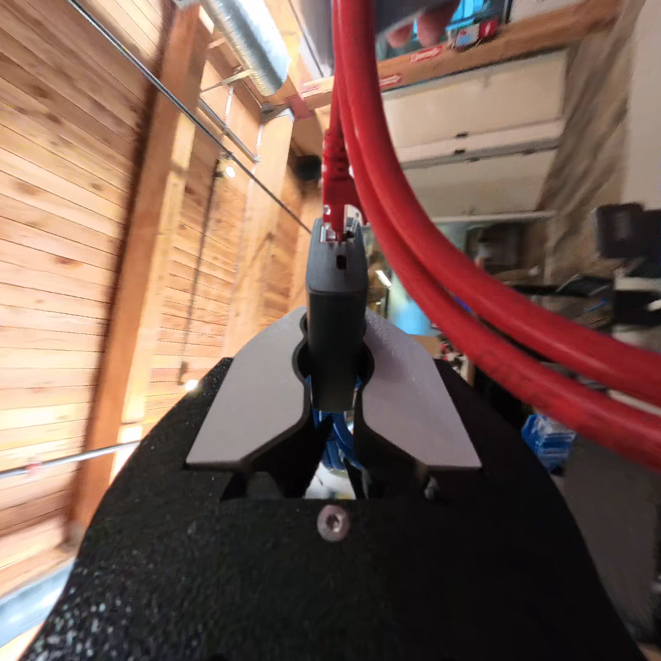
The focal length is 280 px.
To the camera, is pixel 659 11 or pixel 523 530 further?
pixel 659 11

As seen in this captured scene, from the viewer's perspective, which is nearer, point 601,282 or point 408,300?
point 601,282

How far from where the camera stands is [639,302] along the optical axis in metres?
0.352

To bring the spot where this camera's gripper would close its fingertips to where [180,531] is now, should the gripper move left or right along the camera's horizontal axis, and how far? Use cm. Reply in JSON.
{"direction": "left", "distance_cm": 2.7}

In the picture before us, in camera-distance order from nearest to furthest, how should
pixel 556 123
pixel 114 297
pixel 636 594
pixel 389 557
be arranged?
pixel 389 557 < pixel 636 594 < pixel 114 297 < pixel 556 123

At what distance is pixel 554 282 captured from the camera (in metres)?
3.053

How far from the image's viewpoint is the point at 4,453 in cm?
175.3

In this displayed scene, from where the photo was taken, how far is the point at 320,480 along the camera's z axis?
3.978 meters

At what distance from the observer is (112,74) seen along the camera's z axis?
207.0cm

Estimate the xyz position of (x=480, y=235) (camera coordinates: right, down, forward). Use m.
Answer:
(1.987, -1.260, 3.684)

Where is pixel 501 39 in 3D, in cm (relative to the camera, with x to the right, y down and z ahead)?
(153.5, -262.2, 249.5)

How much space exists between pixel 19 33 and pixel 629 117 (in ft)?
9.712

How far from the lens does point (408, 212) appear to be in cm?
6.0

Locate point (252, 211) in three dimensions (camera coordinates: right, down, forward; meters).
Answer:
(-0.966, -1.467, 3.420)

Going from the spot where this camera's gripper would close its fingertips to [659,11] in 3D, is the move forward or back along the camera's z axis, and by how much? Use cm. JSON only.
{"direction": "forward", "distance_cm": 27.3}

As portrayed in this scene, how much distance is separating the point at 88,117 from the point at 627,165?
2946mm

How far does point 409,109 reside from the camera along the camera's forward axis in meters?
4.236

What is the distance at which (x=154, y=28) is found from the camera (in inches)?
90.36

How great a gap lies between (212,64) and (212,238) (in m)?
1.712

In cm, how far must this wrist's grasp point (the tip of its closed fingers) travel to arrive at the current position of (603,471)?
49.2

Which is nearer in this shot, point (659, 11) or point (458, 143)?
point (659, 11)

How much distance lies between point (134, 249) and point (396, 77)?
10.264 feet

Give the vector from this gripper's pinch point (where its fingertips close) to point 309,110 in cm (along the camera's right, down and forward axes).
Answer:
(-26.6, -275.1, 333.3)

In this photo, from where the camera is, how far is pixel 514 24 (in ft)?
8.081

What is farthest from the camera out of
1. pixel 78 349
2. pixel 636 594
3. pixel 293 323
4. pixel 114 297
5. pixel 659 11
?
pixel 114 297

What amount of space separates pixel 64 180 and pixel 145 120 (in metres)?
0.879

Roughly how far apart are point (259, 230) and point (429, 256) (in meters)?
3.605
